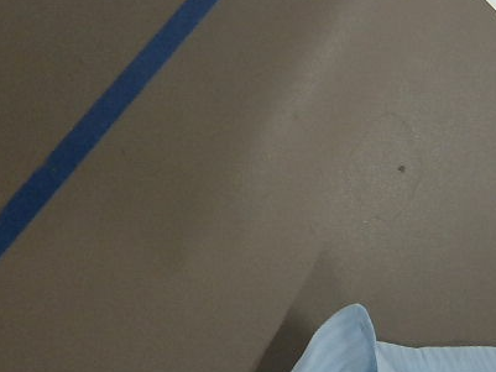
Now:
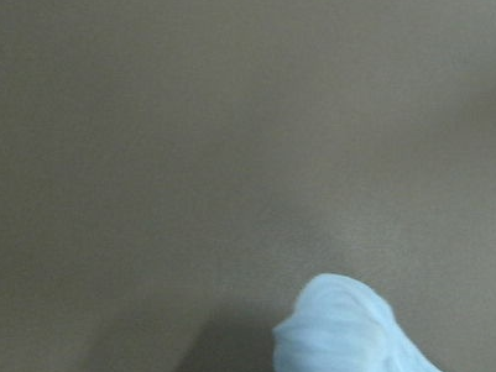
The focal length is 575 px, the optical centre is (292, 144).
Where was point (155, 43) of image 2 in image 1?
out of view
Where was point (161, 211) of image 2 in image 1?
out of view
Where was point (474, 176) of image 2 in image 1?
out of view
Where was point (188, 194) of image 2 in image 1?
out of view
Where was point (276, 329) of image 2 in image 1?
out of view
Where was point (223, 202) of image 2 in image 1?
out of view
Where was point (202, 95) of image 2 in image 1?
out of view
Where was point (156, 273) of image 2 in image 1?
out of view
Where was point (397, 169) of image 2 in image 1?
out of view
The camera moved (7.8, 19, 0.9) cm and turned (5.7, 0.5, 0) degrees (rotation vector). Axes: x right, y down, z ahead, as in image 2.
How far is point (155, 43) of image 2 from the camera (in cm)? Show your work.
Same point in image 1: out of view, so can't triangulate
Depth by eye ~ 21.7 cm
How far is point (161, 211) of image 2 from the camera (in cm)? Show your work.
Same point in image 1: out of view, so can't triangulate
Depth by eye ~ 20.2 cm
